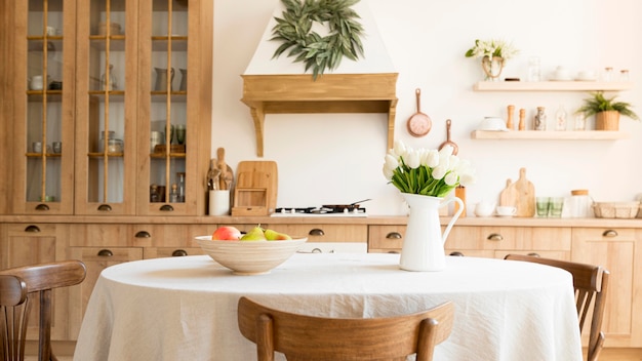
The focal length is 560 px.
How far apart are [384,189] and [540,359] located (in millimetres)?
2498

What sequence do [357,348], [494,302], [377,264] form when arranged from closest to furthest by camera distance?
[357,348]
[494,302]
[377,264]

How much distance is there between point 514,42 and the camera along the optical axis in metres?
3.88

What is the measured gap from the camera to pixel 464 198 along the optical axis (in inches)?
151

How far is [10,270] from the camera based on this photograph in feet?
5.21

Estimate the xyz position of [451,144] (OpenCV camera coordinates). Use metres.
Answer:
(0.89, -0.25, 3.84)

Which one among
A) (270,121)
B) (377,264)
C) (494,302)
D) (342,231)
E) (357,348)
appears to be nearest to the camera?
(357,348)

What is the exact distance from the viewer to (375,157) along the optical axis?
3.90 m

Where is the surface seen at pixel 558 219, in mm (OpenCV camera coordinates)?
(1423, 237, 3371)

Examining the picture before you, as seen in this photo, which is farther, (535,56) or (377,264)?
(535,56)

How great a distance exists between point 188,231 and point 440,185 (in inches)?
81.2

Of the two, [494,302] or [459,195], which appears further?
[459,195]

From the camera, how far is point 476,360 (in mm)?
1395

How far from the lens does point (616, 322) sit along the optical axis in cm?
330

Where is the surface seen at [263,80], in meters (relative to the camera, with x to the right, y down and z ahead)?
(-0.36, -0.61, 3.45)

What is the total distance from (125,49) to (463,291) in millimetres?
2899

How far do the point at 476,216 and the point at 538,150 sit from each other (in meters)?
0.65

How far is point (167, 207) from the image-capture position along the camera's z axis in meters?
3.53

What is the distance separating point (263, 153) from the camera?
3.93m

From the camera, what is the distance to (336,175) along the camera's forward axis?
3.92 meters

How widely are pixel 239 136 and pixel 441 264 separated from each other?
2.48m

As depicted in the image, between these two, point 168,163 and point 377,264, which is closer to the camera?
point 377,264

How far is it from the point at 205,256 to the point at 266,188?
5.97 ft
